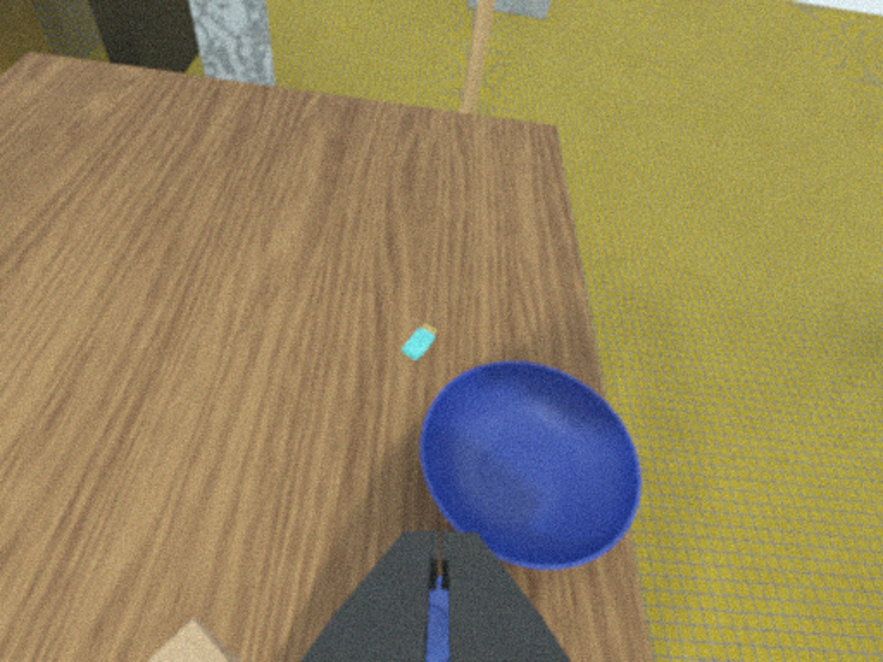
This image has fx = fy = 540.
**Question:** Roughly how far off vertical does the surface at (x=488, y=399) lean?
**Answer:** 45 deg

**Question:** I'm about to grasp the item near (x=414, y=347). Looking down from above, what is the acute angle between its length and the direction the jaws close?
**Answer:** 60 deg

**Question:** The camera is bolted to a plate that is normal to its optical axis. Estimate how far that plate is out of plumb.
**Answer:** 50 deg

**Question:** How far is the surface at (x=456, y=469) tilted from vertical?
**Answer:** 59 deg

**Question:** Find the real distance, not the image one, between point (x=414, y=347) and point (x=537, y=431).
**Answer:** 13.8 cm

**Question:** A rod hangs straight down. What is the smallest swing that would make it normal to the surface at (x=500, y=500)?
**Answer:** 0 deg

